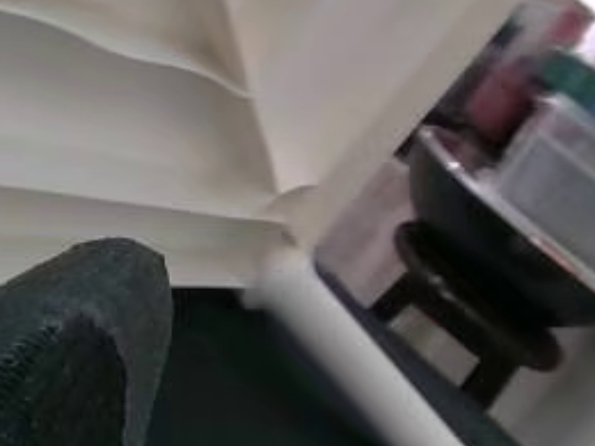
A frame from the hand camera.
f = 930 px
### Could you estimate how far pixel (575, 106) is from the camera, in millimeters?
Approximately 1039 mm.

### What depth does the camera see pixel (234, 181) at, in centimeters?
50.5 cm or so.

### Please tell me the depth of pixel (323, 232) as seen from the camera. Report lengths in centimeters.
The depth is 61.4 cm.

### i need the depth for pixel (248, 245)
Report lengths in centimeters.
58.3 cm from the camera.

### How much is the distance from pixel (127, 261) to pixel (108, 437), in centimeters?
Best guess: 1.7 cm.

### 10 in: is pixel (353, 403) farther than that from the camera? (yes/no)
yes

